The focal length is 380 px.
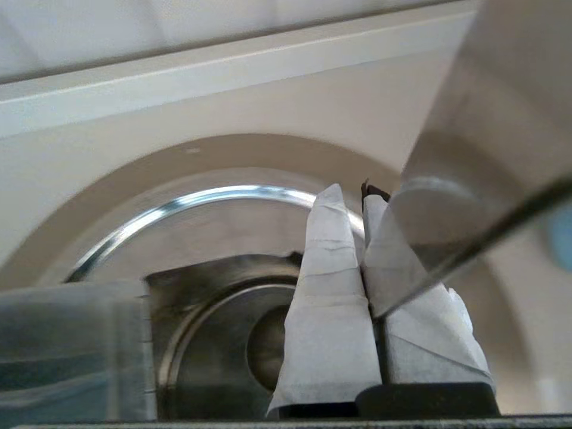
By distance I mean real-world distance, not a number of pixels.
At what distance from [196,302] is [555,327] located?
215mm

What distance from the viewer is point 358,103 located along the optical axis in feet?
0.892

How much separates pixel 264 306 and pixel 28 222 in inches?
5.96

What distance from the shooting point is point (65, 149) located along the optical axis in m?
0.264

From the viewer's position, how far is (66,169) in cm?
25.8

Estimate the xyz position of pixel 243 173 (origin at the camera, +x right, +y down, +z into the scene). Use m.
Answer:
(-0.026, -0.026, 0.245)

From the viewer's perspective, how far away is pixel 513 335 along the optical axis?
213mm

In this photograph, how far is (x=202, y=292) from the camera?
22.9 centimetres

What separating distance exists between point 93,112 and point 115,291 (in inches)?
4.98

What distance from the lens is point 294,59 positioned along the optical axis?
0.269m

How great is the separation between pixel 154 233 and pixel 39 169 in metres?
0.089

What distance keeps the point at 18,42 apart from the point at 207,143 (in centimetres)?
12.4

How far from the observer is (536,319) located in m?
0.216

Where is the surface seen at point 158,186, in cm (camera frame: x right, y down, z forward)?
(-7.8, -1.7, 24.7)

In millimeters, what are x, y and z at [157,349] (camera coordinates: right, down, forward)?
(-69, 74, 217)

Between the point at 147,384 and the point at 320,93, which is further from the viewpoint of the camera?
the point at 320,93

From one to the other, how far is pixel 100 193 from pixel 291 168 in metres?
0.118

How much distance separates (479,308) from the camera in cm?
22.0

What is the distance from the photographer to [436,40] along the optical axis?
0.924 ft

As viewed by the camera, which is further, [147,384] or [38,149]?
[38,149]
